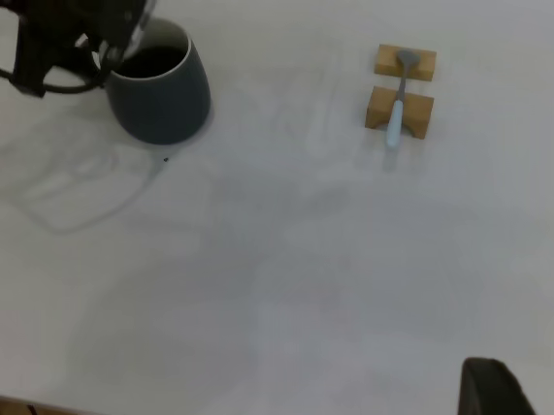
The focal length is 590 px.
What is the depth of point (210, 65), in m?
0.621
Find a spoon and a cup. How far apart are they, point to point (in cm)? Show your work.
Spoon: pixel (398, 109), depth ≈ 53.8 cm
Cup: pixel (160, 92), depth ≈ 51.3 cm
Offset across the image ≈ 21.0 cm
Depth offset = 53.8 − 51.3 = 2.5 cm
Total distance = √(offset across the image² + depth offset²) = √(21.0² + 2.5²) = 21.1 cm
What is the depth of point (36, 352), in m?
0.469
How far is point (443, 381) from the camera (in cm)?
45.6
